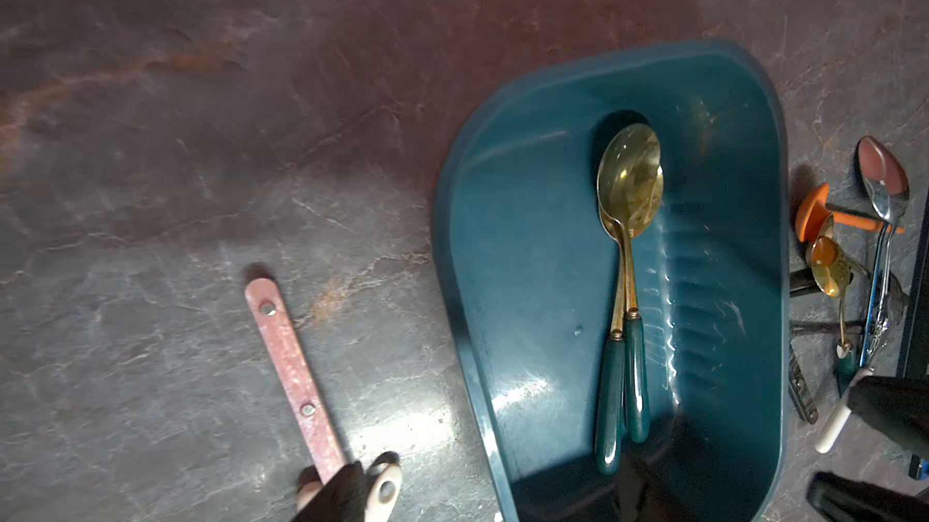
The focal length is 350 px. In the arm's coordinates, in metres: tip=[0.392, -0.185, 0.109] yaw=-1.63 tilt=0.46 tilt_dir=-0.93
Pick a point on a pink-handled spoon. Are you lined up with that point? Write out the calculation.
Pink-handled spoon: at (294, 361)
Spot straight below the gripper: (428, 353)
Error right in the image ≈ -0.060 m
Error up in the image ≈ 0.008 m (measured parallel to the ground, though from here the point appears below the landing spot)
Image right, in the arm's axes = (cos(yaw), sin(yaw)) = (cos(-1.63), sin(-1.63)) = (-0.059, -0.998)
Image up, in the arm's axes = (-sin(yaw), cos(yaw)) = (0.998, -0.059)
Move = error right · image right + error up · image up = -0.060 · (-0.059, -0.998) + 0.008 · (0.998, -0.059) = (0.012, 0.059) m
Target = tip + move = (0.392, -0.185) + (0.012, 0.059) = (0.404, -0.126) m
Length of the move = √(0.012² + 0.059²) = 0.060 m
Lined up (within 0.02 m)? 0.060 ≥ 0.02, so no
